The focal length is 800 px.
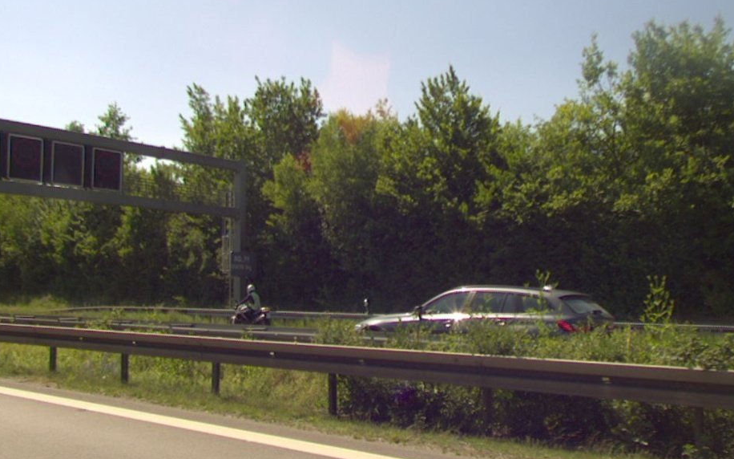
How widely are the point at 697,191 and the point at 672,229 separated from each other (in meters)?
1.87

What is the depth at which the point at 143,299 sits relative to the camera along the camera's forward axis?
1985 inches

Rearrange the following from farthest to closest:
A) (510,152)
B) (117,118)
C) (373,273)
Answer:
(117,118), (373,273), (510,152)

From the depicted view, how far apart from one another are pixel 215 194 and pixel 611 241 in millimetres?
26904

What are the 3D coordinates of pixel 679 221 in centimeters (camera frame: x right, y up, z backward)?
(1086, 25, -2816)

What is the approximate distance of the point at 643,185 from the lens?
2944cm

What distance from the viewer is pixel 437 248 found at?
35.6 meters

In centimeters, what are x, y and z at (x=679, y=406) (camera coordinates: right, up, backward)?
(250, -138, -642)

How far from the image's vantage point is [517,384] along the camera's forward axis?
729 centimetres

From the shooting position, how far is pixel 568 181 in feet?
106

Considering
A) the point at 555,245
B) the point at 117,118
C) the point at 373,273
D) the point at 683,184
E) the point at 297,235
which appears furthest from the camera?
the point at 117,118

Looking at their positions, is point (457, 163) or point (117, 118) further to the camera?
point (117, 118)

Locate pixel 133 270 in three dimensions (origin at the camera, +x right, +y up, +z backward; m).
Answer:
(-14.98, -2.53, -50.81)

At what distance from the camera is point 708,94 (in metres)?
30.1

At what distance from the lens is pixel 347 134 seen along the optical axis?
39.4 m

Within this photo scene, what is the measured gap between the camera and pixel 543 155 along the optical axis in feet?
111

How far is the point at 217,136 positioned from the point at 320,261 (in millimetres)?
16432

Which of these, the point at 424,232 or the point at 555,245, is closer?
the point at 555,245

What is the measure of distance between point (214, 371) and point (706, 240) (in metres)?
23.0

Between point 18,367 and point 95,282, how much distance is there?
139 ft

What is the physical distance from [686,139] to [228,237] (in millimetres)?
23510

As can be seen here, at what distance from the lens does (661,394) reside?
21.3ft

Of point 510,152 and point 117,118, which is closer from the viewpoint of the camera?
point 510,152
